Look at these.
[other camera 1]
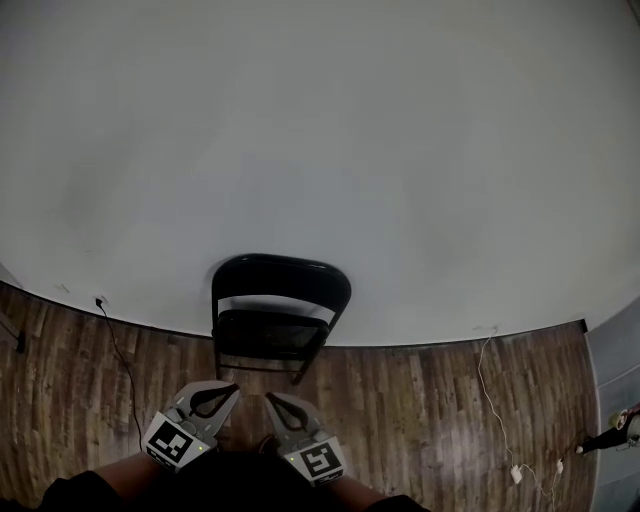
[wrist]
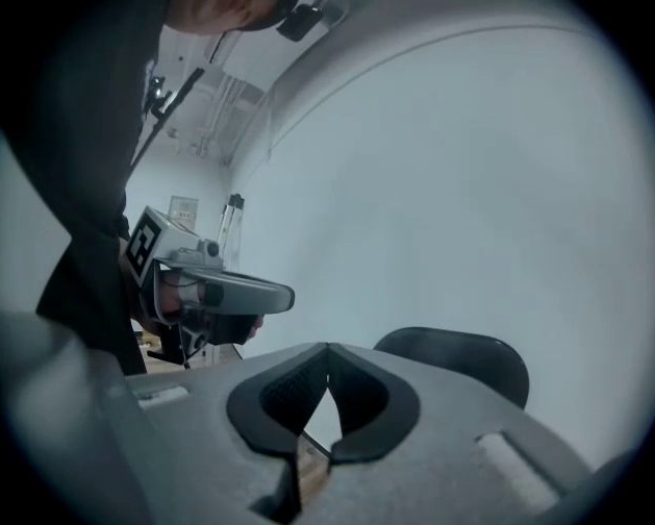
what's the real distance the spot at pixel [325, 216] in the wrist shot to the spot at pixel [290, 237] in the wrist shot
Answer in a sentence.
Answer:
The actual distance between the spot at pixel [325, 216] in the wrist shot and the spot at pixel [290, 237] in the wrist shot is close to 0.242 m.
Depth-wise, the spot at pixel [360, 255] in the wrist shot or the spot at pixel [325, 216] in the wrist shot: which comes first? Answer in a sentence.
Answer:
Of the spot at pixel [360, 255] in the wrist shot and the spot at pixel [325, 216] in the wrist shot, nearest the camera position is the spot at pixel [360, 255] in the wrist shot.
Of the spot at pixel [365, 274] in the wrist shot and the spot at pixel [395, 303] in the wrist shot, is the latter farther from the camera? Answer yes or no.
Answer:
no
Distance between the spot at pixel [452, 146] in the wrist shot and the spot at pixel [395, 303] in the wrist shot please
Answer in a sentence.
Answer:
A straight line from the spot at pixel [452, 146] in the wrist shot to the spot at pixel [395, 303] in the wrist shot would be 0.462 m long.
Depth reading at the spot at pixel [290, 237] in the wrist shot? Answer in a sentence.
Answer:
The estimated depth of the spot at pixel [290, 237] in the wrist shot from the camera is 0.766 m.
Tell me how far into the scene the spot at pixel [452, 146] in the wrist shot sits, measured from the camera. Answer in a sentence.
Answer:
The camera sees the spot at pixel [452, 146] in the wrist shot at a depth of 0.291 m.
